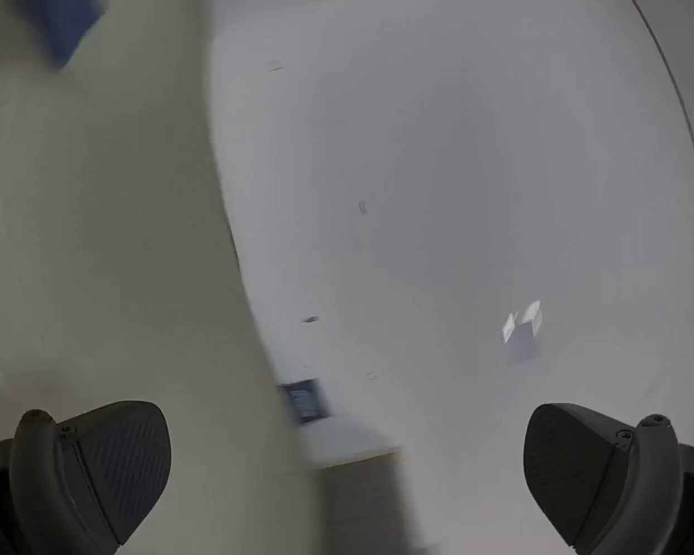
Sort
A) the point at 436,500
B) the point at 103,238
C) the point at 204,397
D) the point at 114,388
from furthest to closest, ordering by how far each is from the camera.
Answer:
the point at 436,500
the point at 204,397
the point at 103,238
the point at 114,388

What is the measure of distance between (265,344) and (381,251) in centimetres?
54.6

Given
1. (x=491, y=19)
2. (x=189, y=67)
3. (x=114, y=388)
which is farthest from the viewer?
(x=491, y=19)

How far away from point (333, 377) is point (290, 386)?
0.168 m

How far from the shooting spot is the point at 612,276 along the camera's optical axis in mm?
1127

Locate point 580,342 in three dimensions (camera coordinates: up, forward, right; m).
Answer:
(-0.314, 1.157, 1.037)

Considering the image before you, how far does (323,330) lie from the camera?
3.735 ft

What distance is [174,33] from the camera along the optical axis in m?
0.648

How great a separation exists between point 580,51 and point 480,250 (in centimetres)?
121.6

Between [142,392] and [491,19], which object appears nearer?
[142,392]

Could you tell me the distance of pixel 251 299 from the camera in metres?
1.124

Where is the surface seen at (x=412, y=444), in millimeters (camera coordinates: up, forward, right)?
(-695, 1193, 267)

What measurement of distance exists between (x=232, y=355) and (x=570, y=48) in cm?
192.8

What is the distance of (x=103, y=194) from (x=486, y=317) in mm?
1219

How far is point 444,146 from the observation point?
107.4 centimetres

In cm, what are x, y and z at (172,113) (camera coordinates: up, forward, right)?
(41.8, 67.5, -46.2)

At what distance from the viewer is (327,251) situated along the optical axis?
110.9 cm

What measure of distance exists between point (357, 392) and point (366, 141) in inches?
36.64

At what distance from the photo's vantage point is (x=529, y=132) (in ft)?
3.494

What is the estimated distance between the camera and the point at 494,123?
3.488ft

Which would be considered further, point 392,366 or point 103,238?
point 392,366

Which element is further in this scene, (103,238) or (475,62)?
(475,62)

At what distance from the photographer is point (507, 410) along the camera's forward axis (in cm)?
118.5
